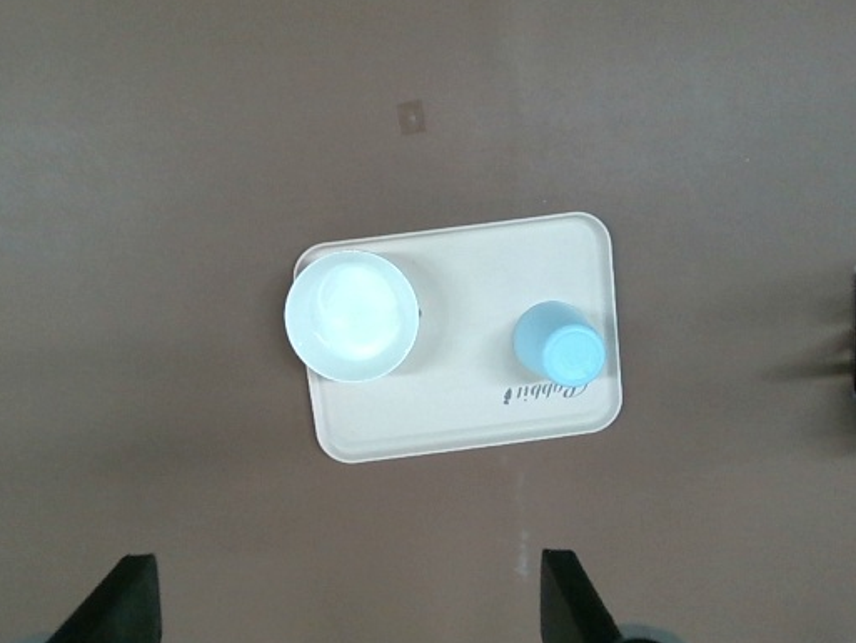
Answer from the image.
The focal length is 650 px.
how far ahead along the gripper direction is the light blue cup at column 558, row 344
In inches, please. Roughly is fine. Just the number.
15
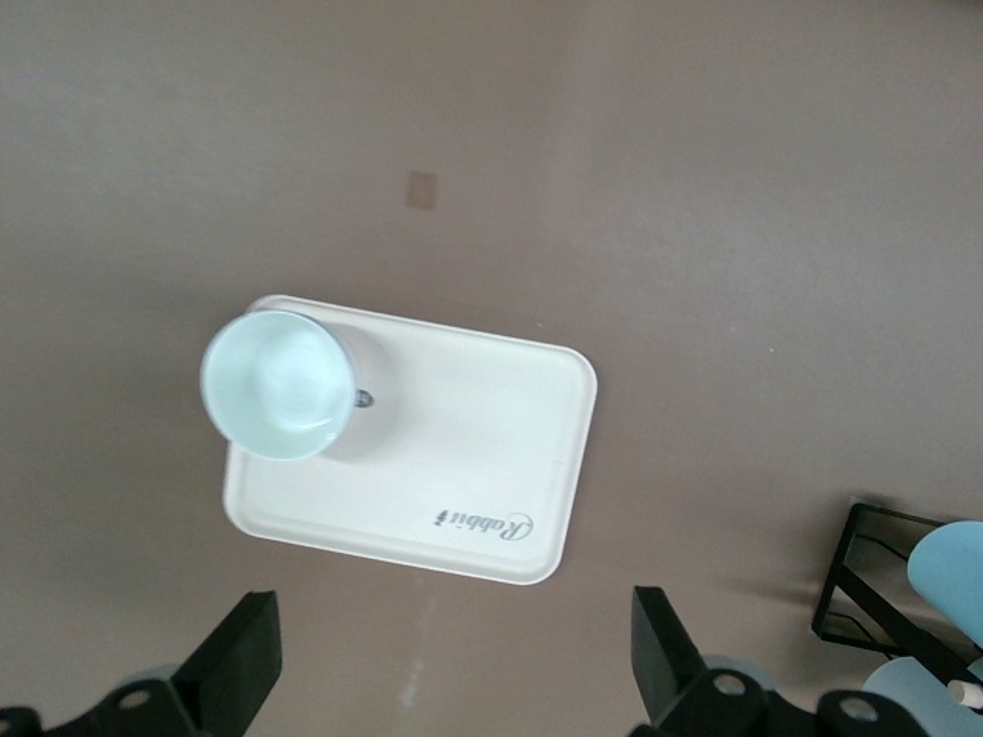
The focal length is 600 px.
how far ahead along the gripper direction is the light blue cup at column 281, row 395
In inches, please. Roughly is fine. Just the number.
14
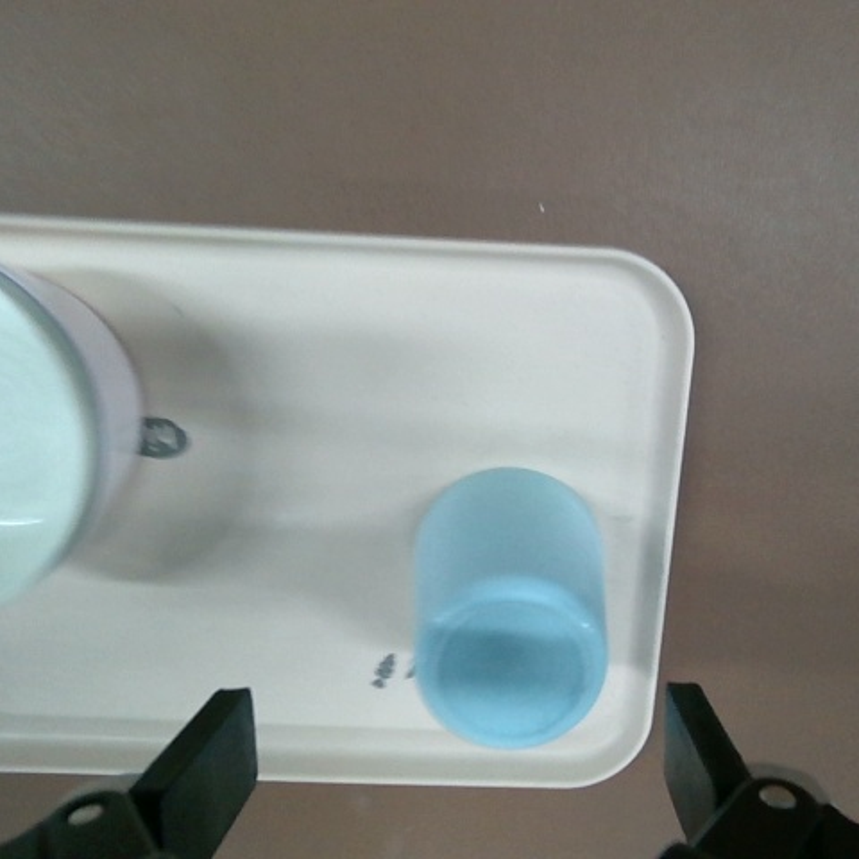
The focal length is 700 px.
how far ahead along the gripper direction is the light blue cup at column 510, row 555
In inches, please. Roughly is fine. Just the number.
2
